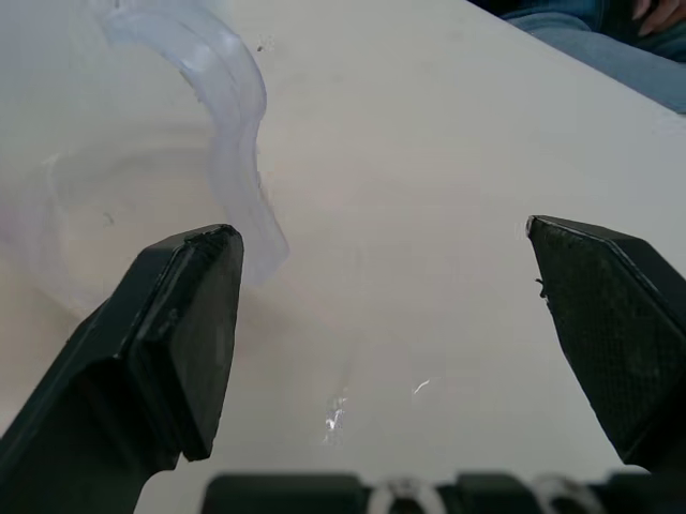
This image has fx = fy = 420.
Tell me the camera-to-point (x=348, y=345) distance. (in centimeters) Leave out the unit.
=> 14.6
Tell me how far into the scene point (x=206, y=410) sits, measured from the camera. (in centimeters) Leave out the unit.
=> 6.9
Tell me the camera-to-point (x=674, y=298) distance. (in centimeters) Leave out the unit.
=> 6.0
